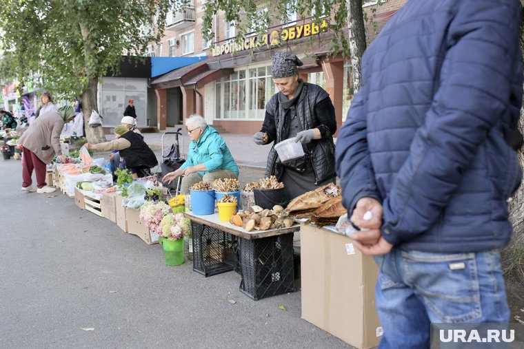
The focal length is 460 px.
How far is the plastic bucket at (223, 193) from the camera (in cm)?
433.6
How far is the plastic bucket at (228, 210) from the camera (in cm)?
407.0
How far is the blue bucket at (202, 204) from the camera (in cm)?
434.8
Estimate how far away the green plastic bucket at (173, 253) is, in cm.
487.9
